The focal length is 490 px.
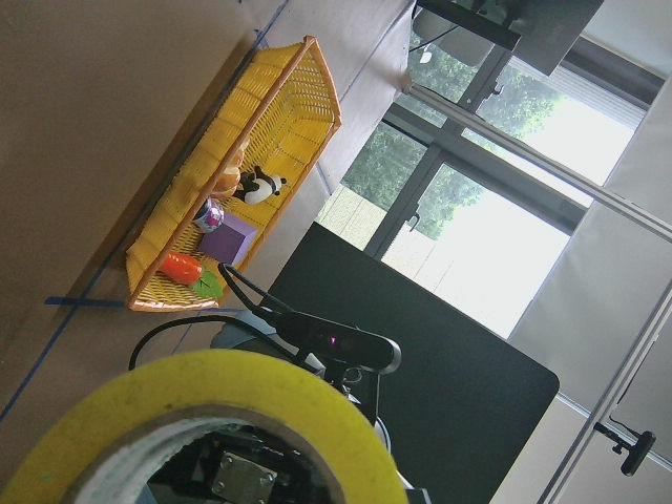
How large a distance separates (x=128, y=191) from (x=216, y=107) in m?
0.155

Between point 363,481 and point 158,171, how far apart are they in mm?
538

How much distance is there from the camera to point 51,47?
14.54 inches

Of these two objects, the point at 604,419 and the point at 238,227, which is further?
the point at 604,419

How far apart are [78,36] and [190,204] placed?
234 millimetres

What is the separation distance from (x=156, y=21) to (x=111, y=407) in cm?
43.2

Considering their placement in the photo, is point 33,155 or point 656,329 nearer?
point 33,155

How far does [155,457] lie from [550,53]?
1373 millimetres

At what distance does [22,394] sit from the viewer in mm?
598

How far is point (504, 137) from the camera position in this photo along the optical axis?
1360 millimetres

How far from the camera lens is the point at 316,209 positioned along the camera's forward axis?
136.2 cm

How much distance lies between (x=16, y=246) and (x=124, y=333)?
324mm

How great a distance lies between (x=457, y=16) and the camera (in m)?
1.179

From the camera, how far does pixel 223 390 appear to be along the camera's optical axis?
11.8 centimetres

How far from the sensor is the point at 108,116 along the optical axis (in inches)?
18.19

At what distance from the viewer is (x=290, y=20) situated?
65.9 cm

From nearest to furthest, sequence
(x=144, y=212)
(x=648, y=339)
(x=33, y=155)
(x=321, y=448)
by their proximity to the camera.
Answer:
1. (x=321, y=448)
2. (x=33, y=155)
3. (x=144, y=212)
4. (x=648, y=339)

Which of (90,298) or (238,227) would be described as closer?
(90,298)

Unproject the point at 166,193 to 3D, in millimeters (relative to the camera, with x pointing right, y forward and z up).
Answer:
(-214, 616, 77)

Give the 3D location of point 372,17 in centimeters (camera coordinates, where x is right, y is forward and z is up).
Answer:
(6.7, 91.3, 44.4)

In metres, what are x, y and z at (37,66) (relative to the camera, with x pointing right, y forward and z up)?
(-0.226, 0.367, 0.142)

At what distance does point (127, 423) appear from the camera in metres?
0.112

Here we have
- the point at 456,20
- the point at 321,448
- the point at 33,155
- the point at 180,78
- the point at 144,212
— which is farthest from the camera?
the point at 456,20
